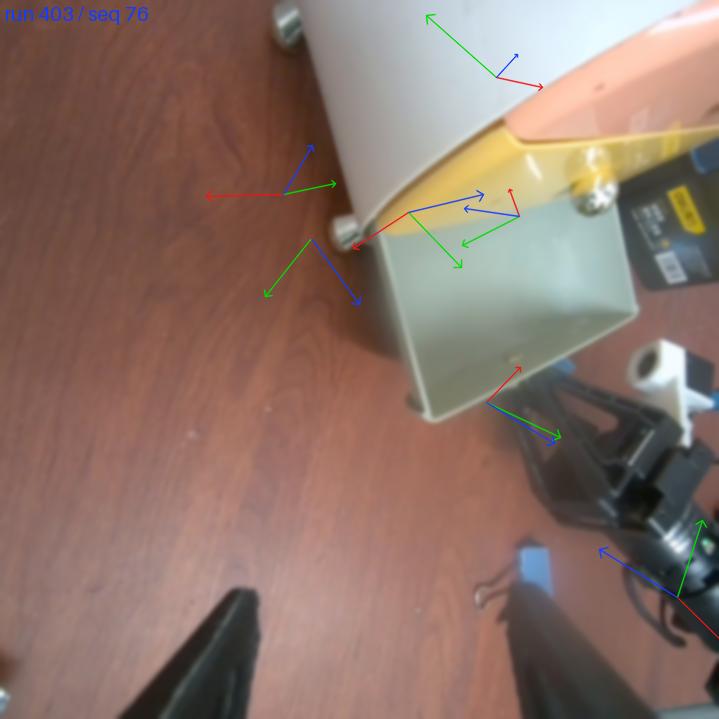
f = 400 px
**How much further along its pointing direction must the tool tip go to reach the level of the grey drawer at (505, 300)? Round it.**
24 cm in the pointing direction.

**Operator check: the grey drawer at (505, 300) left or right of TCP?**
Should be right.

